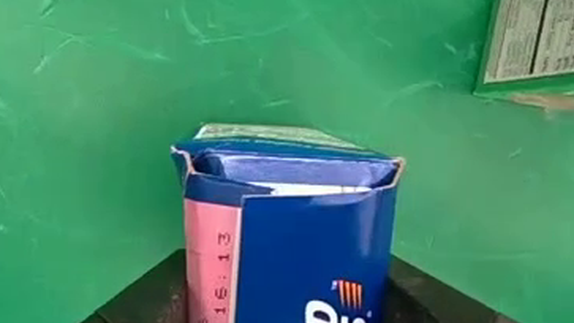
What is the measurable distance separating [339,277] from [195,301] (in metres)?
0.024

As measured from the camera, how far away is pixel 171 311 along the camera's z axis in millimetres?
74

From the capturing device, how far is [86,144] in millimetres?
193

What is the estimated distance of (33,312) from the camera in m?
0.195

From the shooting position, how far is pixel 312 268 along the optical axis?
8.3 cm

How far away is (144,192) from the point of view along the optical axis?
0.196m

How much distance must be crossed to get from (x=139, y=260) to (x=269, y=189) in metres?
0.133

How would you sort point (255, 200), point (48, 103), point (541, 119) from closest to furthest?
1. point (255, 200)
2. point (48, 103)
3. point (541, 119)

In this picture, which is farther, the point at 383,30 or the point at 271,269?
the point at 383,30

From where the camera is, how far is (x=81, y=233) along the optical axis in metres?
0.195

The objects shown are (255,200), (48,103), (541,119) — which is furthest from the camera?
(541,119)

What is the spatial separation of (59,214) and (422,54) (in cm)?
15.5

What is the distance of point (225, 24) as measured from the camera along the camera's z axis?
0.197 metres

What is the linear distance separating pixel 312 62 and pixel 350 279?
13.2cm

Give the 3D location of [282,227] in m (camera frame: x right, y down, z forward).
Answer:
(-0.001, 0.011, 0.082)

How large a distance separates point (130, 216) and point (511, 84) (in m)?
0.145

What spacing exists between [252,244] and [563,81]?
0.386 ft

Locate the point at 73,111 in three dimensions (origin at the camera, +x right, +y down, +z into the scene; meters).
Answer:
(-0.082, -0.019, 0.192)

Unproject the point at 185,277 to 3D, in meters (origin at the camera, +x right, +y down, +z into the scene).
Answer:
(-0.017, 0.020, 0.086)

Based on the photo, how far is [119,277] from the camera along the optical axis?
0.197m

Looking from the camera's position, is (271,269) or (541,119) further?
(541,119)

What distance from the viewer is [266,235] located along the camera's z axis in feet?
0.268

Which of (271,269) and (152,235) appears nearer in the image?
(271,269)
